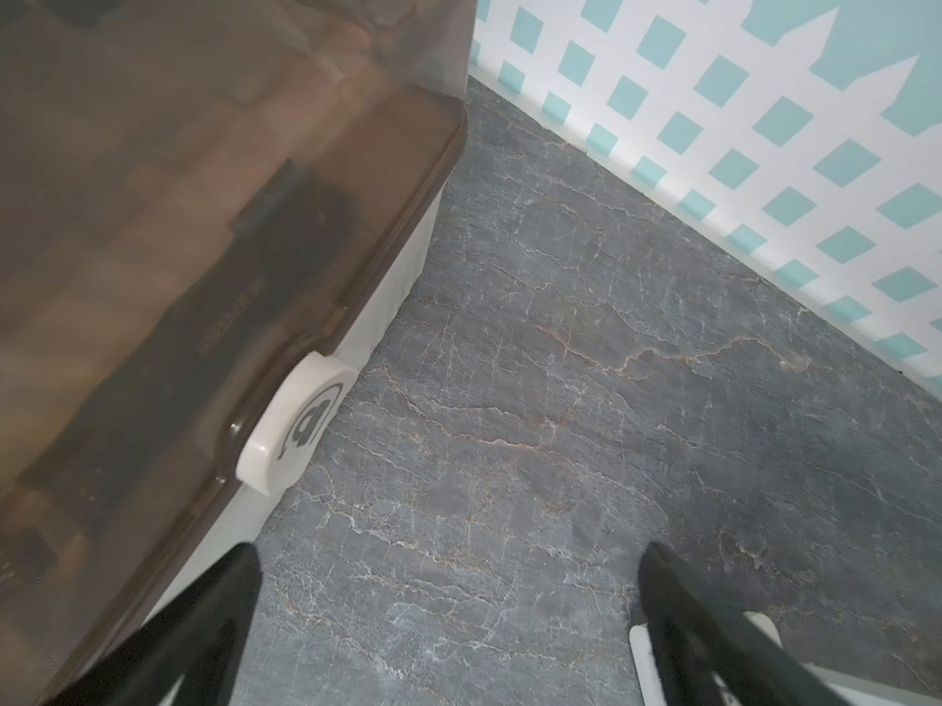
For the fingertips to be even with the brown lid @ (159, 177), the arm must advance 2.9 centimetres.
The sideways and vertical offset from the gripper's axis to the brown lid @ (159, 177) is 6.2 centimetres left and 7.9 centimetres up.
